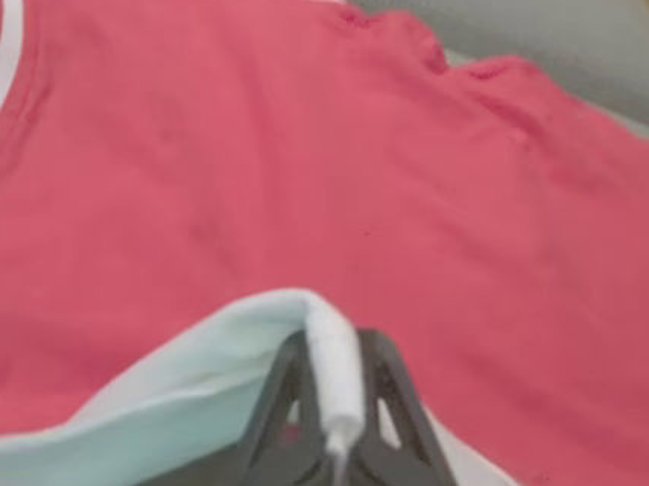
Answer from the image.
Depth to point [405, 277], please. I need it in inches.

Estimated at 10.3 in.

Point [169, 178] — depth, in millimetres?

244 mm, roughly.

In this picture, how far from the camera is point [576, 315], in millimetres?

Close to 285 mm.

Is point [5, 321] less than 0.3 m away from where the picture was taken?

yes

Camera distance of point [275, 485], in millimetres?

Roughly 77 mm from the viewpoint.

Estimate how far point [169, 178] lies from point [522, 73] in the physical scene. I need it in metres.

Approximately 0.235 m.

